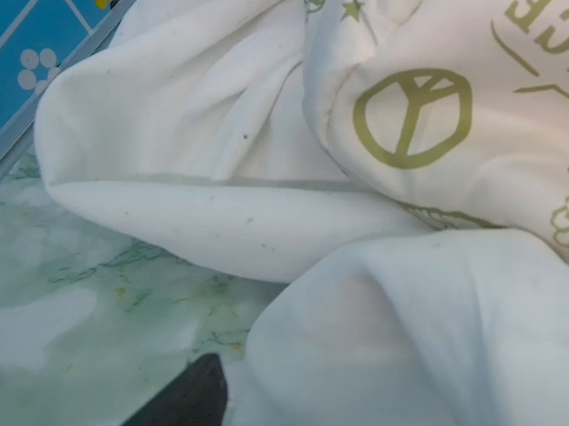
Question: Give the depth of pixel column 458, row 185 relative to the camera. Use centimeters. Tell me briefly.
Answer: Measured from the camera, pixel column 458, row 185 is 9.7 centimeters away.

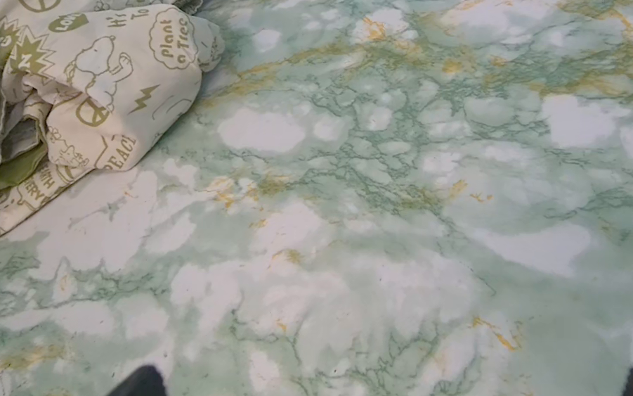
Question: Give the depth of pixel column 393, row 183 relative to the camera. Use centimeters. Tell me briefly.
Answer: Measured from the camera, pixel column 393, row 183 is 31.9 centimeters away.

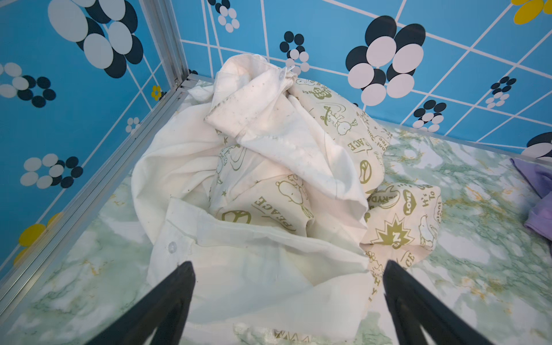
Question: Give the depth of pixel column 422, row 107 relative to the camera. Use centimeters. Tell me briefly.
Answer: Measured from the camera, pixel column 422, row 107 is 46.4 centimeters away.

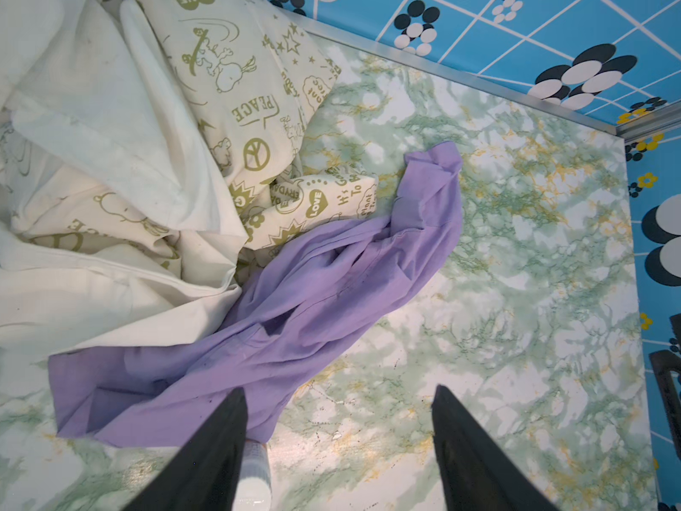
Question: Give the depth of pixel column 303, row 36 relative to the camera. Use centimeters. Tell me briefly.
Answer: Measured from the camera, pixel column 303, row 36 is 33.3 centimeters away.

